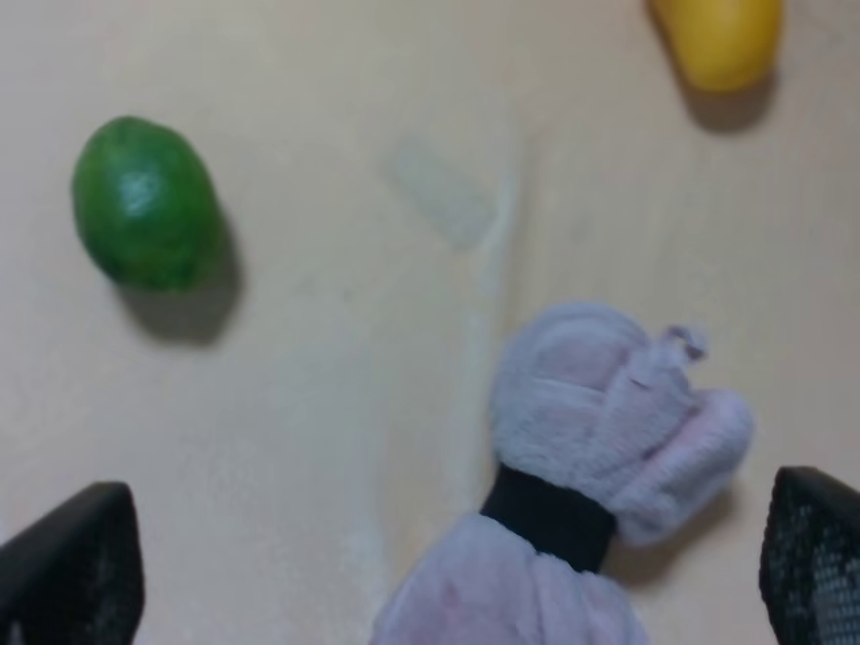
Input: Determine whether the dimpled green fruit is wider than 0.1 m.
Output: no
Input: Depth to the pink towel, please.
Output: Roughly 0.311 m from the viewpoint.
